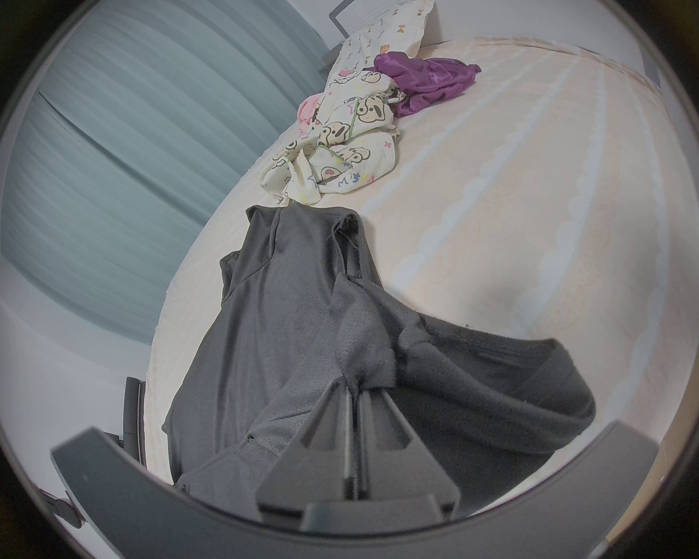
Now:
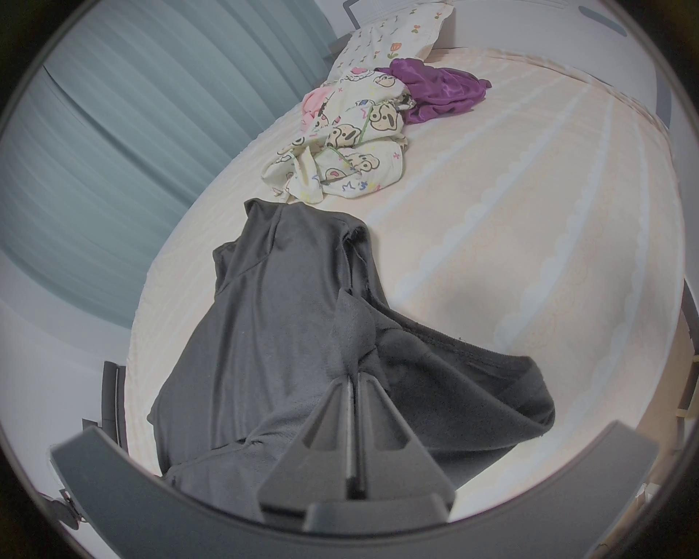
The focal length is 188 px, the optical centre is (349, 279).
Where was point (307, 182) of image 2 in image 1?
[303, 183]
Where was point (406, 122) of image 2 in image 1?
[398, 115]
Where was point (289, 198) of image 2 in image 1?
[289, 202]
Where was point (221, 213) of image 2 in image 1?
[231, 226]
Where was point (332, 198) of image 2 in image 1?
[329, 196]
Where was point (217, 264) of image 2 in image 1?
[224, 273]
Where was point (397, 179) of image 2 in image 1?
[391, 168]
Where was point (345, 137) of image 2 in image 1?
[335, 134]
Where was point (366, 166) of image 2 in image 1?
[356, 158]
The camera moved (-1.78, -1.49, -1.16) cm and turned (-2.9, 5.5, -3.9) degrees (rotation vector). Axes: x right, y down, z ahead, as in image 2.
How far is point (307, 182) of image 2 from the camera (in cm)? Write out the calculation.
Same point in image 1: (303, 183)
Lens distortion: too large to triangulate
Depth ≈ 22.2 cm
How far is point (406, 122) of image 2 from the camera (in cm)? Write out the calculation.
Same point in image 1: (398, 115)
Lens distortion: too large to triangulate
Depth ≈ 24.1 cm
